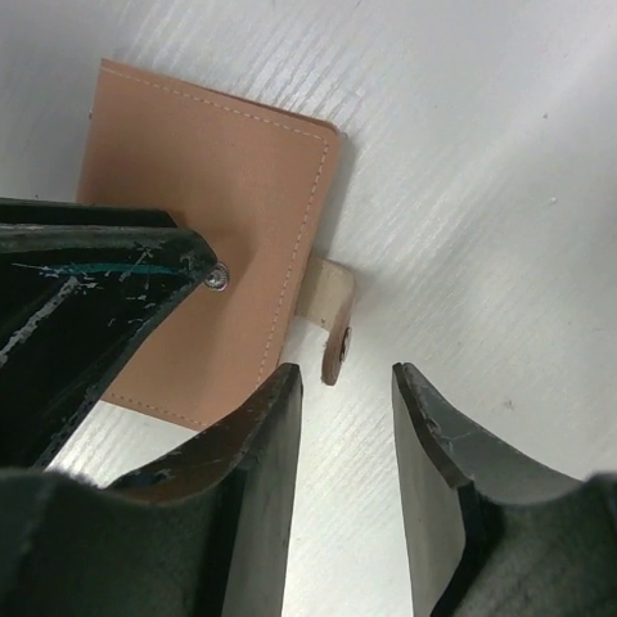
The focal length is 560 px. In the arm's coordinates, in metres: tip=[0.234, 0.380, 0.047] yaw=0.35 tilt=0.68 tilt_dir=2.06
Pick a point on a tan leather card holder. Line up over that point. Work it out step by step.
Tan leather card holder: pixel (196, 153)
Where the gripper would land: (358, 338)
Gap right in the picture: about -0.047 m
Gap up in the picture: about 0.059 m
Picture right, in the arm's axes = (cos(yaw), sin(yaw)) = (cos(0.35), sin(0.35)) = (0.939, 0.343)
Picture up, in the arm's axes = (-sin(yaw), cos(yaw)) = (-0.343, 0.939)
Move = gap right * picture right + gap up * picture up = -0.047 * (0.939, 0.343) + 0.059 * (-0.343, 0.939) = (-0.064, 0.039) m
Goal = tip + move = (0.234, 0.380) + (-0.064, 0.039) = (0.170, 0.419) m
Length of the move = sqrt((-0.064)^2 + 0.039^2) = 0.075 m
Lined up before the move (within 0.02 m)? 0.075 >= 0.02, so no
